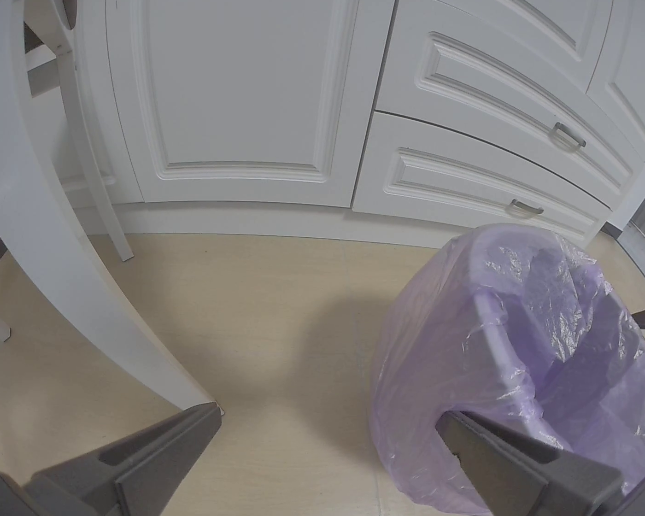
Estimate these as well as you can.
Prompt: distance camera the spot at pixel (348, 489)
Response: around 19.3 centimeters

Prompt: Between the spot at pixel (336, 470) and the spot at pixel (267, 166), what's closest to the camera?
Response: the spot at pixel (336, 470)

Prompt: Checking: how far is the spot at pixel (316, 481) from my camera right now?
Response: around 19.8 centimeters

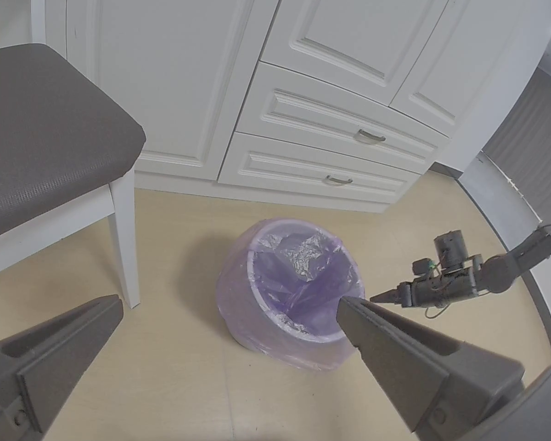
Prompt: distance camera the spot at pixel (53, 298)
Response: around 36.8 centimeters

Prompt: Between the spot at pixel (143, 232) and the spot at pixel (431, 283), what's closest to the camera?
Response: the spot at pixel (431, 283)

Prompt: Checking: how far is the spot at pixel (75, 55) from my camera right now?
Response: around 29.0 centimeters

